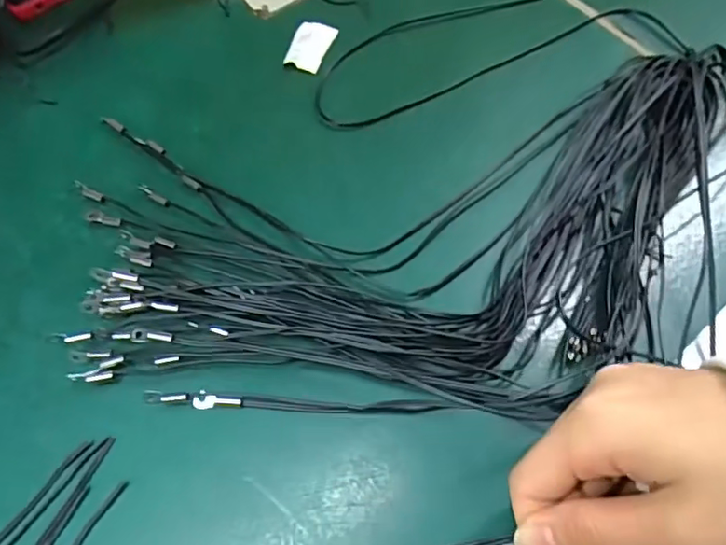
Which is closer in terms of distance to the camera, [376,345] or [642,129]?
[376,345]

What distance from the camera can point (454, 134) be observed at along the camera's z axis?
0.348m

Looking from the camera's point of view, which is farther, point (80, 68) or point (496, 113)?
point (80, 68)

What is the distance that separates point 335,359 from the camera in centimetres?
28.6

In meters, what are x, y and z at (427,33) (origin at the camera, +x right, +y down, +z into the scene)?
(0.043, -0.160, 0.384)

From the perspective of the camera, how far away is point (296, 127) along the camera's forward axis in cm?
35.7

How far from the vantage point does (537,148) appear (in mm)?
331

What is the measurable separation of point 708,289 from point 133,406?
0.283 metres

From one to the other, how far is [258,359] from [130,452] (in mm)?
72

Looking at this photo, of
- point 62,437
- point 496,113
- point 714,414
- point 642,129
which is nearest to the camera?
point 714,414

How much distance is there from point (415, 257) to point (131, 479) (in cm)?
17.7

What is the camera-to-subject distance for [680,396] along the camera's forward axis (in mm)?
173

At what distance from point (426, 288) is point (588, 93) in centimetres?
16.0

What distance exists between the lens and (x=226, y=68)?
0.378 m

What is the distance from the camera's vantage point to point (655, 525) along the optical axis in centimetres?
16.4

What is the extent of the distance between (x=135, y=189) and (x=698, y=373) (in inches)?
11.71

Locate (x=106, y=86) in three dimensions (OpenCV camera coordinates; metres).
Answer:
(-0.166, -0.121, 0.378)

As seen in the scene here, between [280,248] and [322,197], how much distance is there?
4.0cm

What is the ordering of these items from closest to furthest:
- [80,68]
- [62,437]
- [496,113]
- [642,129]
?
1. [62,437]
2. [642,129]
3. [496,113]
4. [80,68]

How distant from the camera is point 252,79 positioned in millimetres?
373

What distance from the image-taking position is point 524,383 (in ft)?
0.885

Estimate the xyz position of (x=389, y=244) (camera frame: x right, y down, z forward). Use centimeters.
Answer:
(1.4, -1.5, 31.6)

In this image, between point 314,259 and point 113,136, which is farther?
point 113,136
